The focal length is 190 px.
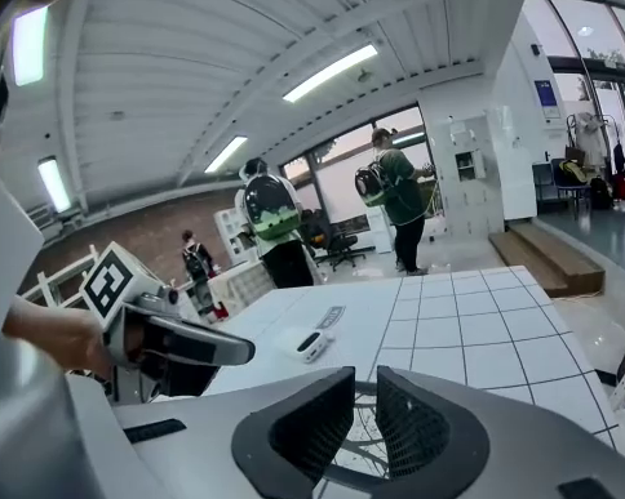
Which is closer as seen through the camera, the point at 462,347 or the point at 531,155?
the point at 462,347

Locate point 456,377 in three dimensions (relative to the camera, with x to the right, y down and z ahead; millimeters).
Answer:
(155, 144, 150)

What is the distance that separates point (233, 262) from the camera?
15.480 feet

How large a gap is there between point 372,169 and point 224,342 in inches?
76.76

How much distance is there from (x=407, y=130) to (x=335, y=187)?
1914 mm

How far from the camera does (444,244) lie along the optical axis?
8.739 ft

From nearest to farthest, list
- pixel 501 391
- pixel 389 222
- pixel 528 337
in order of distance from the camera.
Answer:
1. pixel 501 391
2. pixel 528 337
3. pixel 389 222

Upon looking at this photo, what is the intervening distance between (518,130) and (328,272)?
3.82 metres

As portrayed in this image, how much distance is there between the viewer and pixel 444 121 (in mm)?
2183

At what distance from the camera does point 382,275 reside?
2.52 m

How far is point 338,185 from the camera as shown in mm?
4277

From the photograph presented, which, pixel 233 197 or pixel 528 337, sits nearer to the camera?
pixel 528 337

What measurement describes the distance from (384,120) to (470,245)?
9.163 ft

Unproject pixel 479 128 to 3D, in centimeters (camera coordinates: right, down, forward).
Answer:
(218.2, -183.2, 189.8)

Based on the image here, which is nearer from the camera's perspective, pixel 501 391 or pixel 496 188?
pixel 501 391

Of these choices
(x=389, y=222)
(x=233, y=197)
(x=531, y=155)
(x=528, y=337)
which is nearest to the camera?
(x=528, y=337)

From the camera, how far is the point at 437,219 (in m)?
2.91

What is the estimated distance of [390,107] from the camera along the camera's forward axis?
3.00 meters

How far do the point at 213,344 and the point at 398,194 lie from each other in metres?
1.93

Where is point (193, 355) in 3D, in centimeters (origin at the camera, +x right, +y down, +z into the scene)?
(-11.8, 9.5, 16.5)

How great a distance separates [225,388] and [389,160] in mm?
1953

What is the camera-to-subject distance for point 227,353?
0.592 feet

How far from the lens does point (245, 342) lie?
0.633 feet
